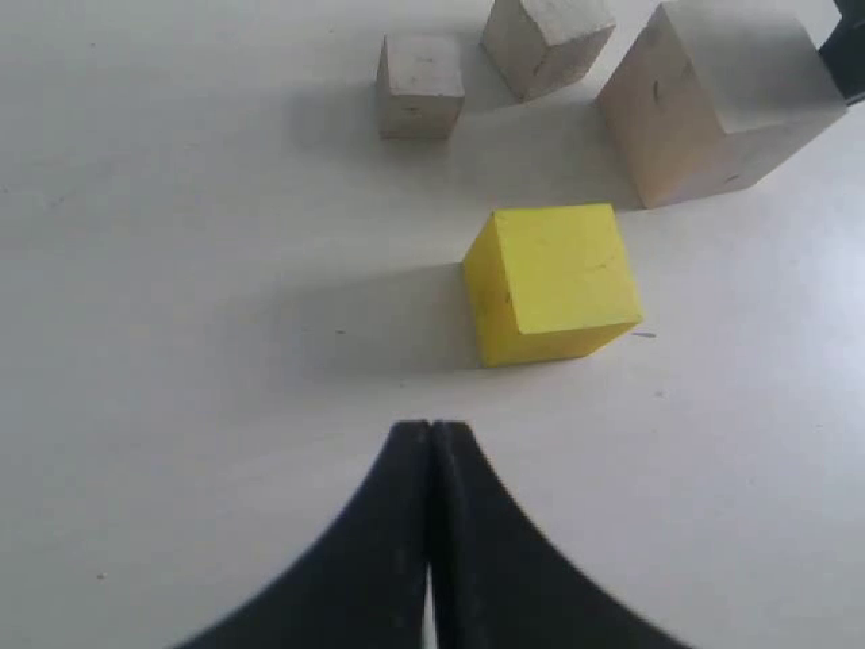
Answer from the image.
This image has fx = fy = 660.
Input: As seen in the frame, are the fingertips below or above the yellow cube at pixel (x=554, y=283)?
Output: below
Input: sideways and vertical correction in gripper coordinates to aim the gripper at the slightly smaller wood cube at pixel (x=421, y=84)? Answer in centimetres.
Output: left 0.6cm, then up 5.3cm
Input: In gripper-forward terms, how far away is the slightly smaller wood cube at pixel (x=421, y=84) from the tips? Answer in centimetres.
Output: 26.1cm
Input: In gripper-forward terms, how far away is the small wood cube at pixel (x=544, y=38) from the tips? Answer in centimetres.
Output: 28.4cm
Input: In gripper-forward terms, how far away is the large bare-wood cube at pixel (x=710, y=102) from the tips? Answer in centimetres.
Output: 23.5cm
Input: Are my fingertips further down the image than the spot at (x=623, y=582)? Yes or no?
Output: no
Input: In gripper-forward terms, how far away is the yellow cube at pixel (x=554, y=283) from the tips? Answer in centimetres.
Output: 17.5cm
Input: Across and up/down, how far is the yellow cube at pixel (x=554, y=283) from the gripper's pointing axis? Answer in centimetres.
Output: right 5.3cm, then down 2.6cm
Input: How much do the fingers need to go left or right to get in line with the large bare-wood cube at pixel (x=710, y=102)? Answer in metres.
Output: right 0.133m
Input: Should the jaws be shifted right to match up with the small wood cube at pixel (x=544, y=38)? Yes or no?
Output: yes
